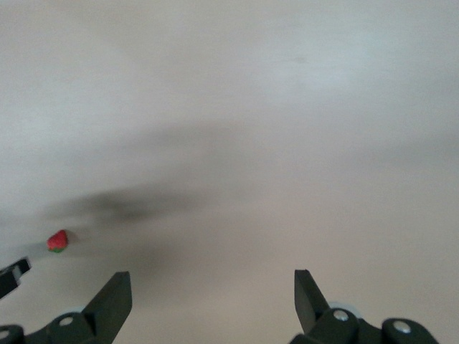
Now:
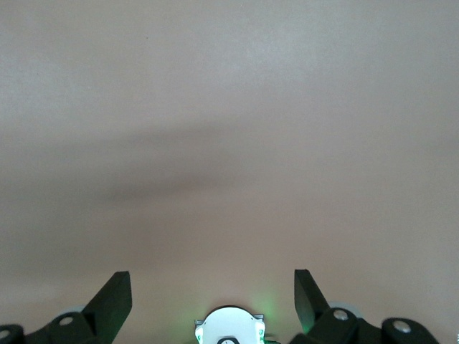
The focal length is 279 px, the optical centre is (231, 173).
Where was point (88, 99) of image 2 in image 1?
[214, 142]
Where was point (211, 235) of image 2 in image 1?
[356, 302]
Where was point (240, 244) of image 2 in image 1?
[393, 312]
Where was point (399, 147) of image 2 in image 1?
out of view
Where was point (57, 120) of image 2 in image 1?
[175, 170]
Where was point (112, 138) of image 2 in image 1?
[240, 189]
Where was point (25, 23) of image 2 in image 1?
[145, 56]
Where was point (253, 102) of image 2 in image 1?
[427, 138]
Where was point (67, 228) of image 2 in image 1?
[177, 297]
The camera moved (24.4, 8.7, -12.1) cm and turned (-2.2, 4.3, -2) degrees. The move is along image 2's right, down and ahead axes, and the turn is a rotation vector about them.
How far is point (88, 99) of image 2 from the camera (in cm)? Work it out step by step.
Match in image 1: (214, 142)
Lens distortion: small
Corrected for the turn = (214, 142) rotated by (2.2, -4.3, 2) degrees = (194, 130)
Shift in x = 194 − 88 = 106 px
Pixels from centre = 194 − 231 = -37 px
Depth = (focal length × move right − pixels from centre × move ahead) / shift = (279 × 24.4 − (-37) × (-12.1)) / 106 = (6807.6 − 447.7) / 106 = 6359.9 / 106 = 60.0 cm
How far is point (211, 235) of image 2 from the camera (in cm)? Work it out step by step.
Match in image 1: (356, 302)
Lens distortion: small
Corrected for the turn = (356, 302) rotated by (2.2, -4.3, 2) degrees = (326, 289)
Shift in x = 326 − 211 = 115 px
Pixels from centre = 326 − 231 = 95 px
Depth = (focal length × move right − pixels from centre × move ahead) / shift = (279 × 24.4 − 95 × (-12.1)) / 115 = (6807.6 − (-1149.5)) / 115 = 7957.1 / 115 = 69.2 cm
